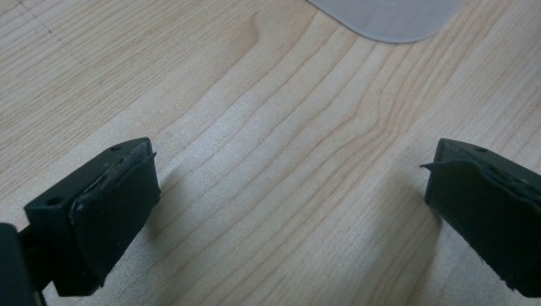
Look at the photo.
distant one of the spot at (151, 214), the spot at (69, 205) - the spot at (151, 214)
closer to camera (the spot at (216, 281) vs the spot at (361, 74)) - the spot at (216, 281)
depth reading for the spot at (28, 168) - 100 mm
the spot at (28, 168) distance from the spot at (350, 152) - 117 mm
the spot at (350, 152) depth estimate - 102 mm
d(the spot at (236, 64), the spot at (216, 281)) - 84 mm
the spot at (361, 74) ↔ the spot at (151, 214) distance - 98 mm
